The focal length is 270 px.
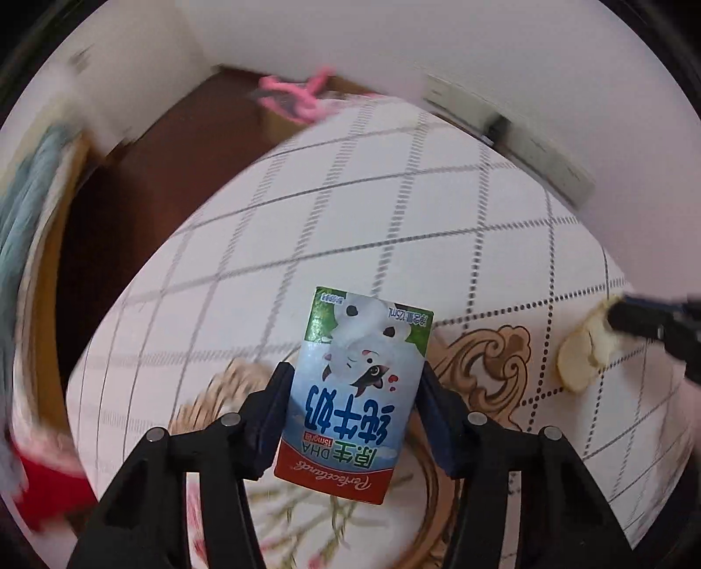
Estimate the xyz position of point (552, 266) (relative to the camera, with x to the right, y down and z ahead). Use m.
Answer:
(0.133, -0.020, 0.143)

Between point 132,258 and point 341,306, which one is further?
point 132,258

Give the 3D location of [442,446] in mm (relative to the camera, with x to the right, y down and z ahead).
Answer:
(29, 48, 73)

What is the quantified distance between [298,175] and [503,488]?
8.69 inches

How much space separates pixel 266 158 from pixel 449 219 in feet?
0.539

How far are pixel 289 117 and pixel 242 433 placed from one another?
744 millimetres

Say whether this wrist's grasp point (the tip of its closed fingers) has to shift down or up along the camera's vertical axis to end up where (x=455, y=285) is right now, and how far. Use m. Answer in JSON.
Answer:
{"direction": "up", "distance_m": 0.042}

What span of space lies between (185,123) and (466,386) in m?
1.761

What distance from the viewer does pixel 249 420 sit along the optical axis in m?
0.075

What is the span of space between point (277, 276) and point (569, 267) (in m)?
0.200

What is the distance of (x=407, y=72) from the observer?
44.6 cm

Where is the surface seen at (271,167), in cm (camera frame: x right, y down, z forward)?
(-6.9, -11.0, 20.3)

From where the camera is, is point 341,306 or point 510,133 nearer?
point 341,306

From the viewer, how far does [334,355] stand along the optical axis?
9.6 cm

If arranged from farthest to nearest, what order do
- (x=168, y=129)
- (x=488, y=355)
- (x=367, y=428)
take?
(x=168, y=129) > (x=488, y=355) > (x=367, y=428)

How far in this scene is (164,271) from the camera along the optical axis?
0.618ft

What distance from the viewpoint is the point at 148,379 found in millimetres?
160

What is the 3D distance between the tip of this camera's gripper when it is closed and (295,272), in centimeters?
7.2

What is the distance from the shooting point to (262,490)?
0.414 feet

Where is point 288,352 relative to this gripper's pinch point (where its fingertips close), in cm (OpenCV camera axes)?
(-3.7, -0.2, 2.1)

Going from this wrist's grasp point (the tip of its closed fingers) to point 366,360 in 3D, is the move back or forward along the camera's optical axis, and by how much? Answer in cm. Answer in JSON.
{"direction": "back", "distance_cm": 3.6}

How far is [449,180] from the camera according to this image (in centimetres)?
17.3

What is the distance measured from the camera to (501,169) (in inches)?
6.75

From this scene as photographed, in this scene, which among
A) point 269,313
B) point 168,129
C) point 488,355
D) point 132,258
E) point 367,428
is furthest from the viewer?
point 168,129

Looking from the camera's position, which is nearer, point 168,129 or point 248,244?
point 248,244

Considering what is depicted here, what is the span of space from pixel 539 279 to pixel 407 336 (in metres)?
0.113

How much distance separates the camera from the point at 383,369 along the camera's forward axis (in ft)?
0.308
